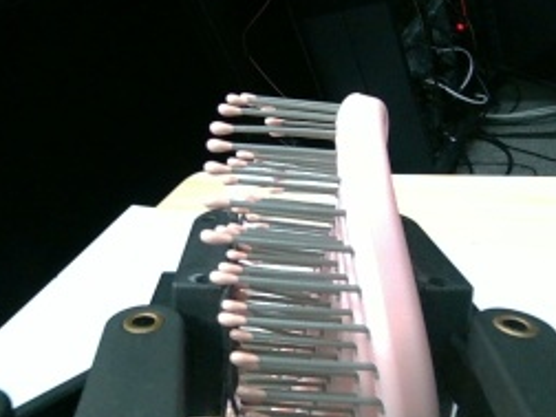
Point <440, 131> has a depth from the camera of 1.399 m.
Point <435, 76> has a depth from the camera of 1.362 m.
Point <67, 215> has a depth from the camera of 1.026 m.
